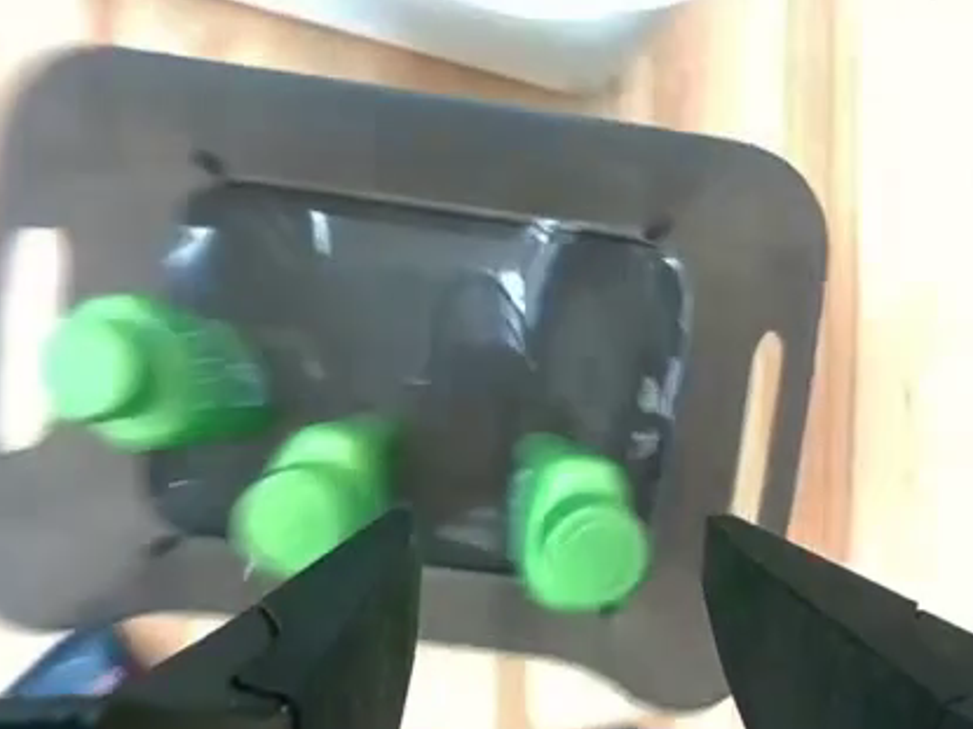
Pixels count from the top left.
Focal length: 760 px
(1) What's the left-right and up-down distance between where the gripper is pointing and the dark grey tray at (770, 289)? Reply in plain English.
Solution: In the wrist camera view, aligning the jaws with the dark grey tray at (770, 289) takes a move of 0.058 m to the right and 0.020 m up.
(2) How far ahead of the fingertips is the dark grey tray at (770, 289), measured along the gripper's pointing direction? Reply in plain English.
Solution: The remaining forward travel before the fingers are even with the dark grey tray at (770, 289) is 0.091 m.
